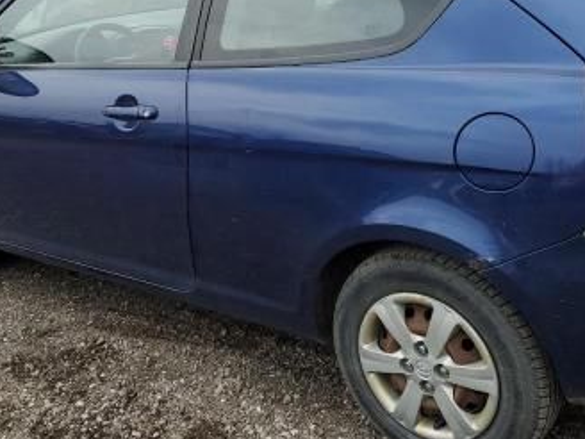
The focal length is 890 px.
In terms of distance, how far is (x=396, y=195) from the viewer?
2.38 meters

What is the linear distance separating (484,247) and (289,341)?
139cm

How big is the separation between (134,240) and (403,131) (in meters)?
1.24

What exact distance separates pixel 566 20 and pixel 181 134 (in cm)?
125

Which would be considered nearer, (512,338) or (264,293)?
(512,338)

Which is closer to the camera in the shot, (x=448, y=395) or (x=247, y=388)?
(x=448, y=395)

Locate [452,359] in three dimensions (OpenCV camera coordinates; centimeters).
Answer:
(44, 39, 247)

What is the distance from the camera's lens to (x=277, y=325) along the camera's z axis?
2.93 meters

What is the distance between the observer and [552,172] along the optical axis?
6.96ft

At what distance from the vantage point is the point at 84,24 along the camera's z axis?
3.40 metres

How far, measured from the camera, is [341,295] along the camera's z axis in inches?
104

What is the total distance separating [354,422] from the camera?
9.63 feet

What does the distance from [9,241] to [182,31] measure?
138 centimetres

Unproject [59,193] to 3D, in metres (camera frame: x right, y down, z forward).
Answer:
(-0.88, -0.10, 3.37)

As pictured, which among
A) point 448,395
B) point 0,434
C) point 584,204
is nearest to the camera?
point 584,204

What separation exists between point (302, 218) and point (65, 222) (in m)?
1.21

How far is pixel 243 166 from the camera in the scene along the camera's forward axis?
2.71 m

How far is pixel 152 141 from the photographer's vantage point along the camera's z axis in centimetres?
294

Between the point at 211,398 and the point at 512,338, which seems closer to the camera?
the point at 512,338

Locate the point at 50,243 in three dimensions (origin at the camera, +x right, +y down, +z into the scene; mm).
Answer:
(-964, 95, 3566)

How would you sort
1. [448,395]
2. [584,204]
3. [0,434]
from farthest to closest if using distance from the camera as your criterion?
[0,434] → [448,395] → [584,204]

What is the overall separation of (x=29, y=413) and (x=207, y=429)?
0.67m

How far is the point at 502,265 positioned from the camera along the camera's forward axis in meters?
2.25
